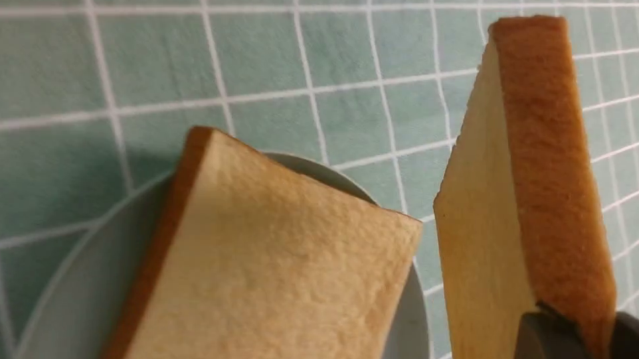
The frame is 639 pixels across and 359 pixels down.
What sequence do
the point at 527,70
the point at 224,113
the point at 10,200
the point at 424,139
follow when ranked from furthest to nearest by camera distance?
the point at 424,139 > the point at 224,113 > the point at 10,200 > the point at 527,70

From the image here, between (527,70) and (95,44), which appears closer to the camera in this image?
(527,70)

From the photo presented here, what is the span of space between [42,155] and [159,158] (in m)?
0.04

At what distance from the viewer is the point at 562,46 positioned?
132mm

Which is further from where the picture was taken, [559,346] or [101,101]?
[101,101]

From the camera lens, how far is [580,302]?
107 millimetres

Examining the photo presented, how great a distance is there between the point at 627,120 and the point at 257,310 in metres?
0.42

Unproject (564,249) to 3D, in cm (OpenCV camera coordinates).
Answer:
(4.7, 1.3, 11.3)

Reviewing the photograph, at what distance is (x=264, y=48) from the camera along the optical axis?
0.27 metres

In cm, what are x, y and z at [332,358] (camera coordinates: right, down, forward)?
(0.5, 7.5, 25.0)

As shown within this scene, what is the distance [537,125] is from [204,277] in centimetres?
13.4

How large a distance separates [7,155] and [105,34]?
55 mm

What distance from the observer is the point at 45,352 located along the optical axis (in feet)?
0.63

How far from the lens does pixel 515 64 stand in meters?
0.13

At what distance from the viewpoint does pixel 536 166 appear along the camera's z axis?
0.12m

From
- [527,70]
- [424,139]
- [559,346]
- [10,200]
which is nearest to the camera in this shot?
[559,346]

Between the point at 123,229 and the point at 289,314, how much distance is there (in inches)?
2.88

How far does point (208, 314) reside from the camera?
0.22m

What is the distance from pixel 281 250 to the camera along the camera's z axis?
23.9cm

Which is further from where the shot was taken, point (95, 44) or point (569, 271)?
point (95, 44)

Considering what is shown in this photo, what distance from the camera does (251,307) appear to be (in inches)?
8.97

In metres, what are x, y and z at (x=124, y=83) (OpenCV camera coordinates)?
(-0.070, -0.034, 0.221)

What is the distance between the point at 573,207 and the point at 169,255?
0.453 feet
